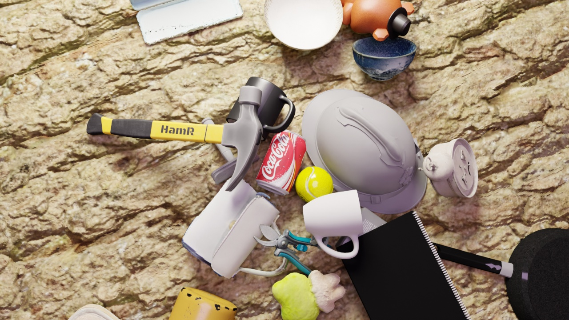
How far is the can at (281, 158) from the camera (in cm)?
71.6
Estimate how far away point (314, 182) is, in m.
0.68
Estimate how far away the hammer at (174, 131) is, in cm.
68.9
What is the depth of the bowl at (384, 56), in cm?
75.6
